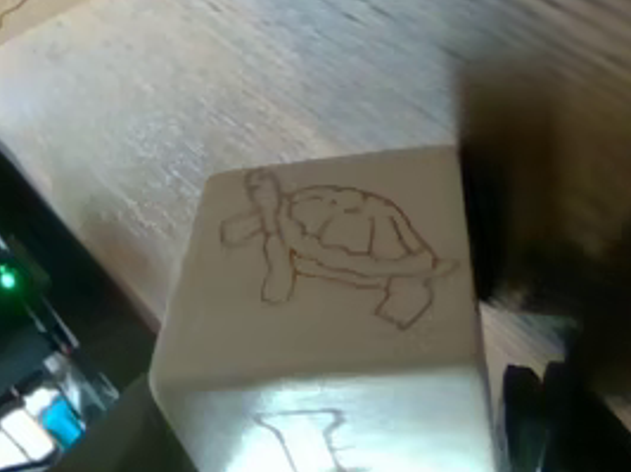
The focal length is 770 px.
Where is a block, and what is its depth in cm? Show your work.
Pixel: (321, 387)
Edges: (149, 374), (481, 332)
Apparent size = sqrt((481 - 149)^2 + (374 - 332)^2) = 335 px
Physical size: about 3.1 cm
Distance from the camera = focal length * physical size / apparent size = 770 * 3.1 / 335 = 7.1 cm
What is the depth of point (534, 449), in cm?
8.1
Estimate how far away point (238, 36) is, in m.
0.118
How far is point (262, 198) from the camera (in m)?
0.087
